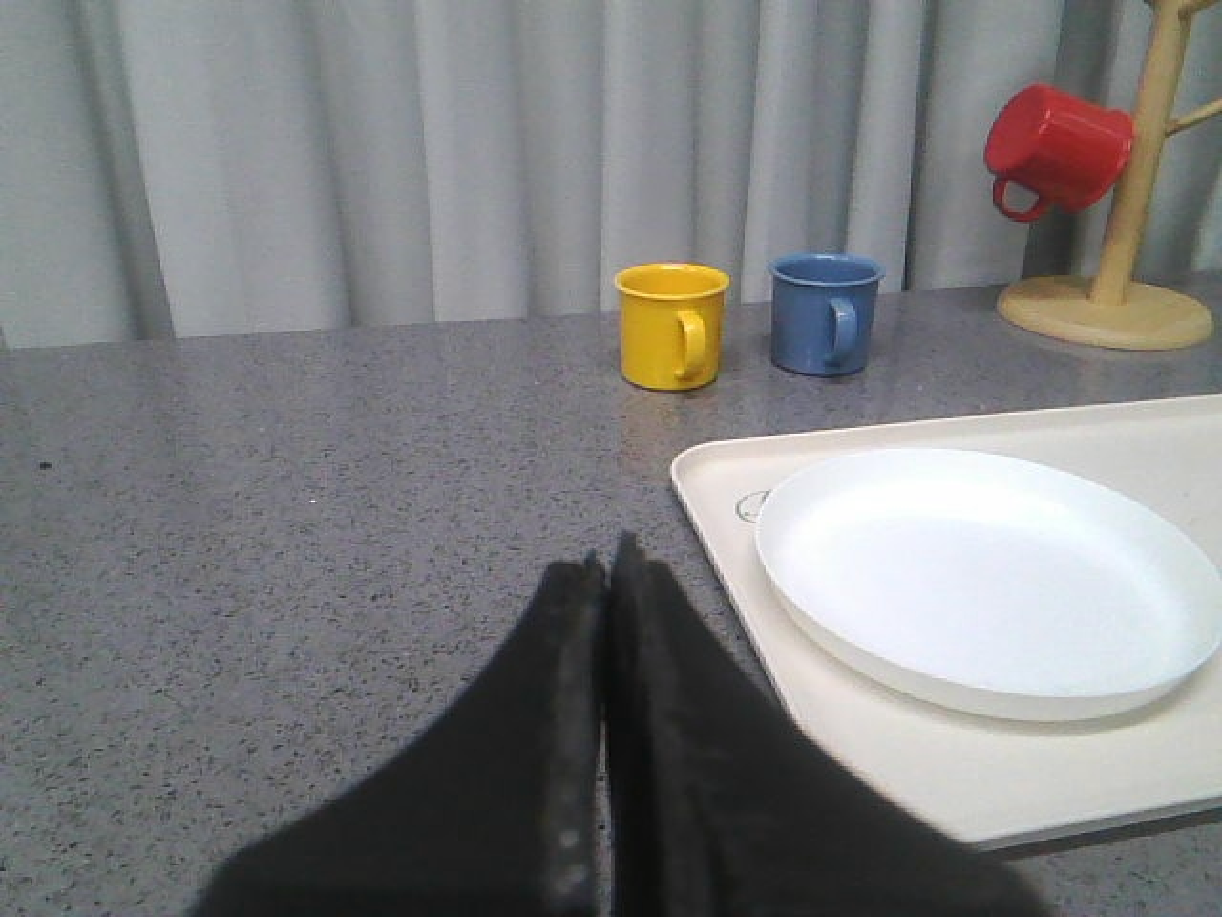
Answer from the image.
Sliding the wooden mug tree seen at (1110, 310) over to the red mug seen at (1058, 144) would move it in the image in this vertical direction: up.
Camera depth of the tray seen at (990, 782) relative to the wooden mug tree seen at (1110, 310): closer.
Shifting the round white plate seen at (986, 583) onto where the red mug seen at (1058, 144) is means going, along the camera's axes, 144mm to the right, 263mm up and 237mm forward.
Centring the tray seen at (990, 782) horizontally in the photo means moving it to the left.
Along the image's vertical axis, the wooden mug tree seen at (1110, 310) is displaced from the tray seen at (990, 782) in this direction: up.
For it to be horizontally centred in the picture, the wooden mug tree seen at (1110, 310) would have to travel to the left.
